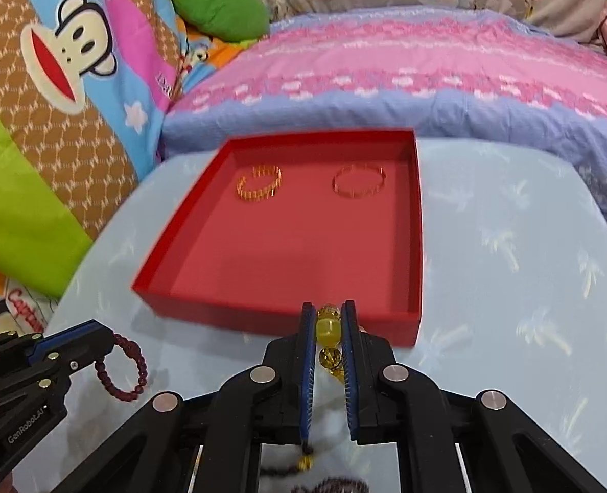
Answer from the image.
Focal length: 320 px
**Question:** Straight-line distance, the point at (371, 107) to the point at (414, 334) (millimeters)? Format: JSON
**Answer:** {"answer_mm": 351}

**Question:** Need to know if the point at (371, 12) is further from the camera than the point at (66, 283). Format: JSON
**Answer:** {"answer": true}

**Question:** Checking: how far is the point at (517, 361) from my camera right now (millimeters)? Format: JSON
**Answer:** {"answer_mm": 188}

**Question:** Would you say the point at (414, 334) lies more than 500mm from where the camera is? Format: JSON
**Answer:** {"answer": false}

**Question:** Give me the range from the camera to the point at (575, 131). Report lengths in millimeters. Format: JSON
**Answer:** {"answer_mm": 323}

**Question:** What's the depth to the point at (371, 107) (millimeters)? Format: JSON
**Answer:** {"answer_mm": 428}

